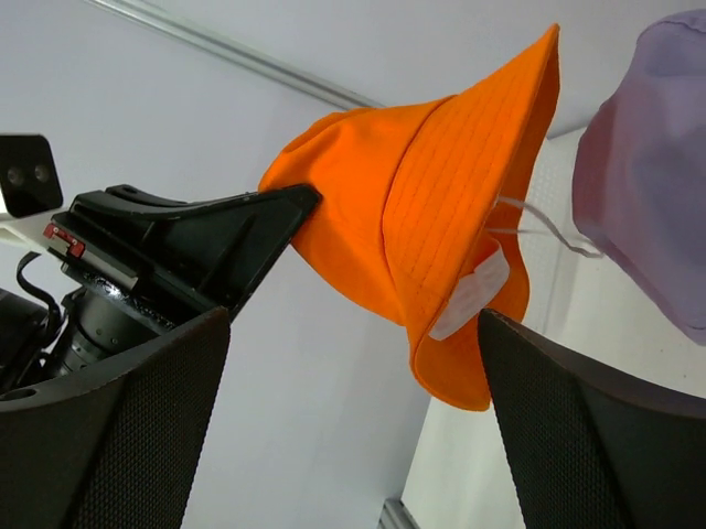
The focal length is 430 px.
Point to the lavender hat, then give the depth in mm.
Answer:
(644, 154), 184 mm

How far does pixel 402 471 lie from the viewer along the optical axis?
2.895 ft

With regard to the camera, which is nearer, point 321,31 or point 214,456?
point 321,31

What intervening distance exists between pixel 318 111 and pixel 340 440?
635 millimetres

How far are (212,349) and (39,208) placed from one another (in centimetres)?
15.6

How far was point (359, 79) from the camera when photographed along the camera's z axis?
754mm

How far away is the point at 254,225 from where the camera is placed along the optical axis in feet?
0.740

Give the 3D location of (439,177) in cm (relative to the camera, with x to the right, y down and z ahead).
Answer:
(3.5, -3.4, 17.7)

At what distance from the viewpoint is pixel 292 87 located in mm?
798

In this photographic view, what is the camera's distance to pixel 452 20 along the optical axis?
1.742 ft

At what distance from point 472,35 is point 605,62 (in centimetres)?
16.2

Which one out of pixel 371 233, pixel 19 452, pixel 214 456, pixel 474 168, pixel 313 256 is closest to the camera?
pixel 19 452

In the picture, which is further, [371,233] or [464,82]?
[464,82]

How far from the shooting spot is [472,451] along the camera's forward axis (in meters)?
0.670

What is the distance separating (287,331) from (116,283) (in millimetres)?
616

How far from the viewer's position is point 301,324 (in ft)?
2.681

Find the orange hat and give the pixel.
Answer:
(441, 220)

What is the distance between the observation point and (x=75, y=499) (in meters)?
0.072

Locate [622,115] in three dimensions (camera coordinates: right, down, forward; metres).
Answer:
(0.124, -0.067, 0.198)
